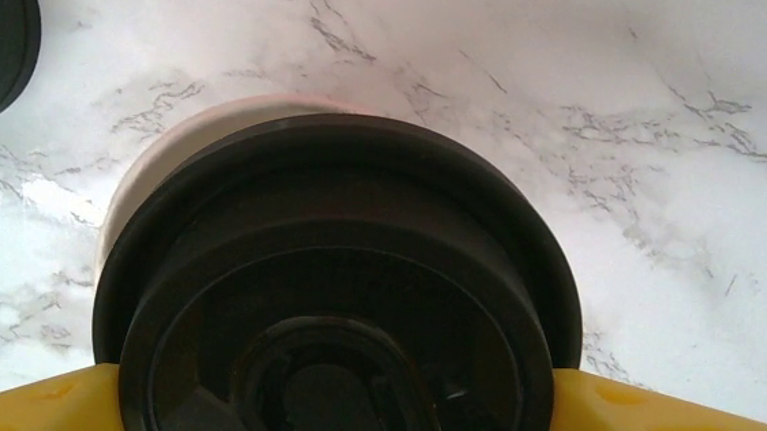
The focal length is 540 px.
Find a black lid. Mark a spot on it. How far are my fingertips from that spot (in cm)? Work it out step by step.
Where the fingertips would meet: at (334, 394), depth ≈ 9.3 cm
Black lid: at (336, 347), depth ≈ 8.1 cm
Ahead = object depth - fingertip depth = 8.1 - 9.3 = -1.2 cm
Right of the fingertips ≈ 0.0 cm
Down from the fingertips ≈ -1.2 cm
Total distance = √(ahead² + right² + down²) = √((-1.2)² + 0.0² + (-1.2)²) = 1.7 cm
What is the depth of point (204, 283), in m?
0.08
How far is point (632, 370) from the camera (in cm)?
23.7
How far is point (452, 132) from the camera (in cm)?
21.9
